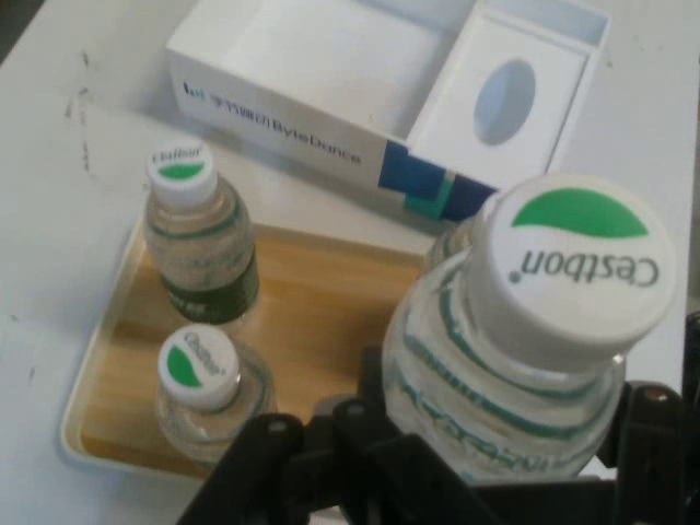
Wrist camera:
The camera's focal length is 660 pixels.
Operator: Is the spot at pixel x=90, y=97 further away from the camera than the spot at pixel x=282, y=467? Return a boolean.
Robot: true
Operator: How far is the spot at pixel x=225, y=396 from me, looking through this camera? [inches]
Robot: about 11 inches
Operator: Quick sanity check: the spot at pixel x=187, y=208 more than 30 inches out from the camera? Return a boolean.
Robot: false
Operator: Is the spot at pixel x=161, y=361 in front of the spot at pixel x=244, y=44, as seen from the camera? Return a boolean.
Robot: true
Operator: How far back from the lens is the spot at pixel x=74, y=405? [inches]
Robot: about 17 inches
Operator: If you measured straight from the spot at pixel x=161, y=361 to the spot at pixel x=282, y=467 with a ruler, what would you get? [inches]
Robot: about 7 inches
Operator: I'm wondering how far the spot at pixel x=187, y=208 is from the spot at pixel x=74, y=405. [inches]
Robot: about 8 inches
